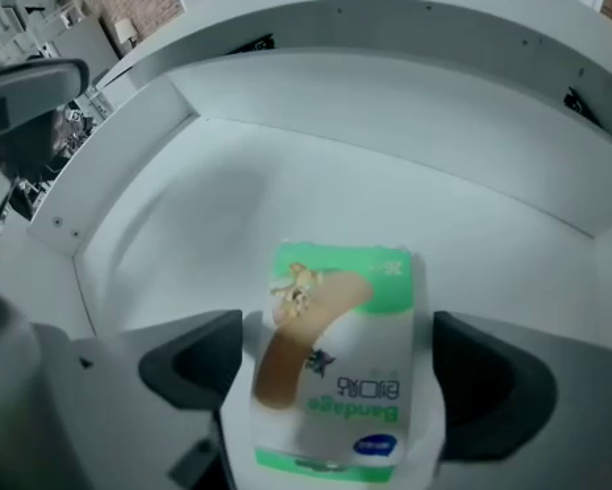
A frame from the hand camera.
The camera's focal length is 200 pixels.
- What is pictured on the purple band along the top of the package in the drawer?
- The band at that end of the package is green, not purple, and it has a small cartoon animal beside it.
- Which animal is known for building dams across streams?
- The beaver is known for building dams across streams.
- How far apart, point to point, are the single box at pixel (338, 314) and the surface at (387, 190)?
- About 9.5 centimeters.
- Distance, the surface at (371, 387) to the surface at (337, 112)?
- About 17.8 centimeters.
- Tell me if the surface at (337, 112) is nearer to the camera than 30 centimeters. Return a boolean.
- True
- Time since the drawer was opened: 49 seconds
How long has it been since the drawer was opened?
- It has been 49 seconds since the drawer was opened.
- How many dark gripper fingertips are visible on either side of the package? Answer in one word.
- Two
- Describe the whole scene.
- A robot gripper reaches into an open white drawer, with its dark fingertips on either side of a packet of adhesive bandages. The drawer otherwise looks empty, and part of a cluttered room shows in the upper left corner.
